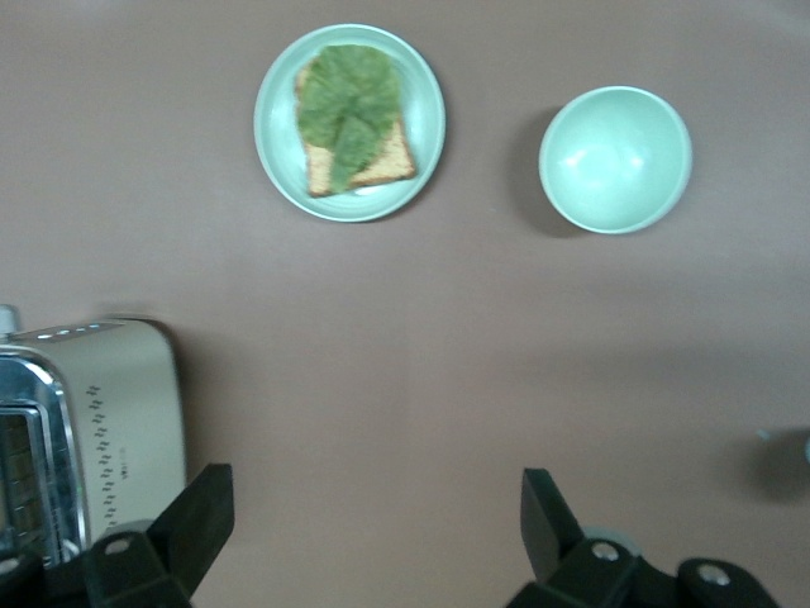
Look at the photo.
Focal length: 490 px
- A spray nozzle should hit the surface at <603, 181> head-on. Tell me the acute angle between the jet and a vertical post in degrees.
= 7
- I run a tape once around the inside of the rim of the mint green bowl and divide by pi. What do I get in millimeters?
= 126
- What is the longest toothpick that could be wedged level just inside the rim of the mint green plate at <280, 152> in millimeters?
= 192
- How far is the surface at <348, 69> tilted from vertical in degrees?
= 87
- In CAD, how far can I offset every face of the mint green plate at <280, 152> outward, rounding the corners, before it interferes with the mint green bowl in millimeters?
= 95
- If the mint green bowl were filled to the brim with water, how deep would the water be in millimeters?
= 47
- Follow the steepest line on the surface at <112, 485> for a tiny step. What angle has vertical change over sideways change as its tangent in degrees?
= 89
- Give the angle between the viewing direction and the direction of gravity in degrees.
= 9
